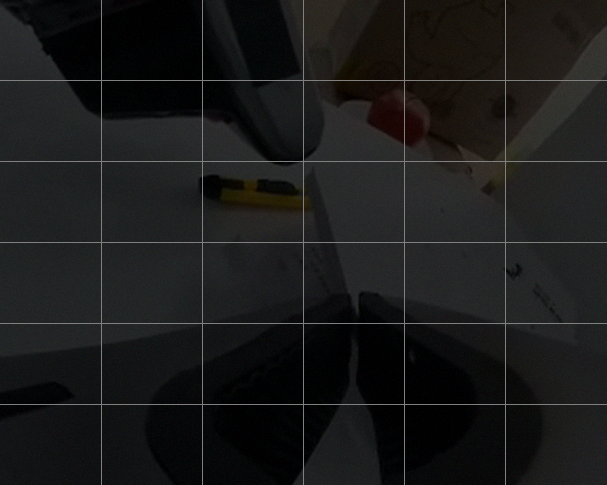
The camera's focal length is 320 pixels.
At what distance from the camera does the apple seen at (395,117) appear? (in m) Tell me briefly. Close to 0.335 metres.
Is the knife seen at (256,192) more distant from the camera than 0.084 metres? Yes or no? yes
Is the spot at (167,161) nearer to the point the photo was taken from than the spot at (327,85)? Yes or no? yes
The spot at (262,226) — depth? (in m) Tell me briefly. Depth: 0.167 metres.
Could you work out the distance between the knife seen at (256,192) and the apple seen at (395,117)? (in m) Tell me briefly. Straight line: 0.242 metres.
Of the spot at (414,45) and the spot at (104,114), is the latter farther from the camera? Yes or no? no
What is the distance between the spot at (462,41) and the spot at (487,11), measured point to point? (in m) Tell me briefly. roughly 0.056 metres
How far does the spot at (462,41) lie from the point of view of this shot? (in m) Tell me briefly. 0.341 metres from the camera.
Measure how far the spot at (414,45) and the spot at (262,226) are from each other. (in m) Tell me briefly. I'd say 0.357 metres.
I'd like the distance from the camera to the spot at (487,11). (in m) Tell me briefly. About 0.303 metres.
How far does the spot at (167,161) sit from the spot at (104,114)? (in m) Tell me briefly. Best guess: 0.044 metres.
